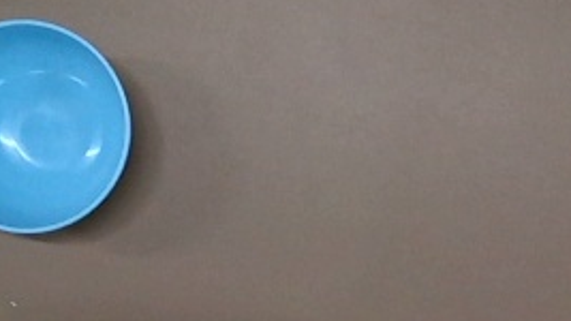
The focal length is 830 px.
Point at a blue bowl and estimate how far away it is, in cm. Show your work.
Location: (24, 116)
Opposite edges: (24, 20), (24, 232)
Apparent span = 232 - 20 = 212 px
True span ≈ 13.5 cm
Distance = focal length * true span / apparent span = 830 * 13.5 / 212 = 52.9 cm
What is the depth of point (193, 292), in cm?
57.8
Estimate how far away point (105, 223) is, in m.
0.575
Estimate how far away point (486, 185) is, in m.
0.574
